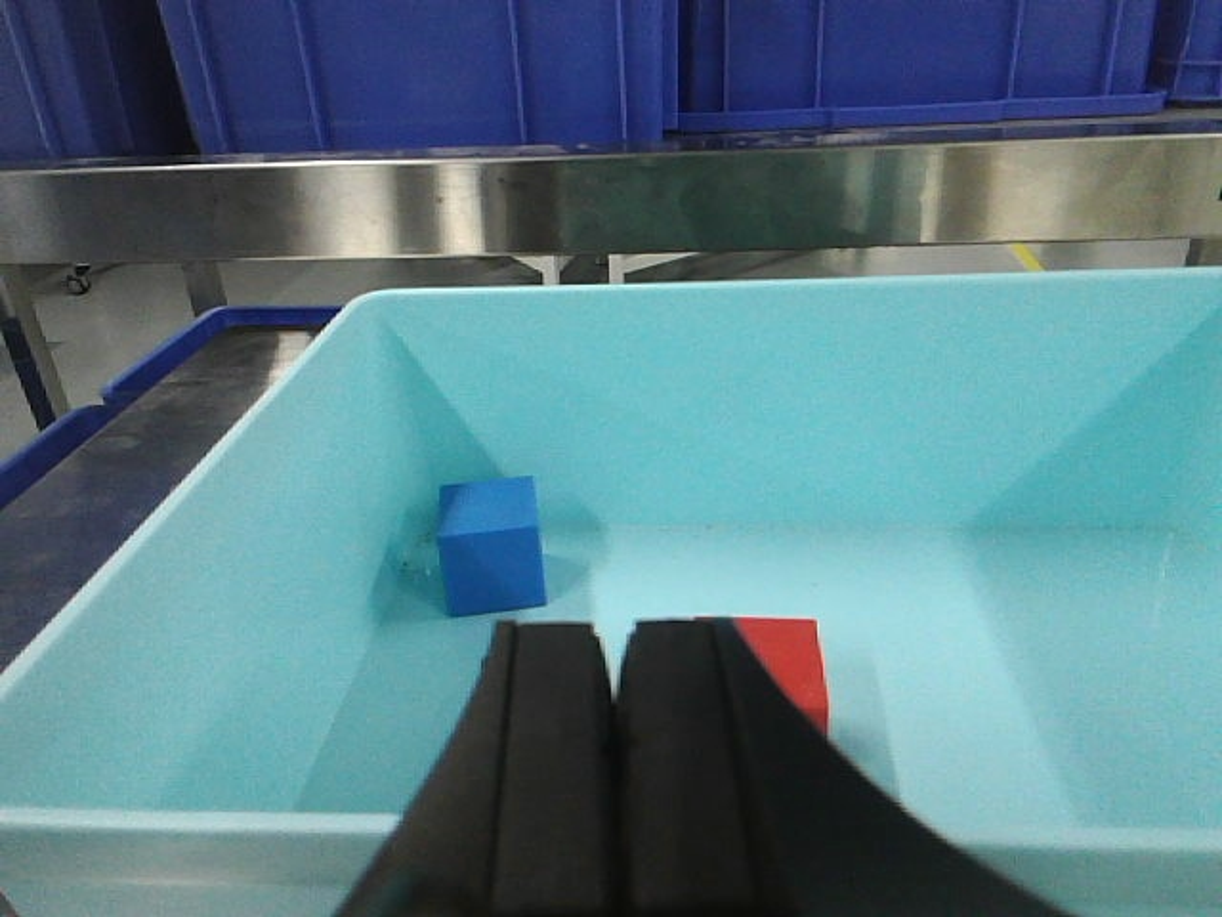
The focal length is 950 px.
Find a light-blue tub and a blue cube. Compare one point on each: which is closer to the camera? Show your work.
Light-blue tub: pixel (209, 572), depth ≈ 22.9 cm
Blue cube: pixel (491, 545), depth ≈ 31.8 cm
Comparison: 22.9 < 31.8
Closer: light-blue tub
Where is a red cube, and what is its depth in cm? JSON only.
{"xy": [793, 663], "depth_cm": 25.0}
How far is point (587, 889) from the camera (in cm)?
6.8
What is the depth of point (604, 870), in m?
0.07
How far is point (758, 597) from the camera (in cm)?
33.0
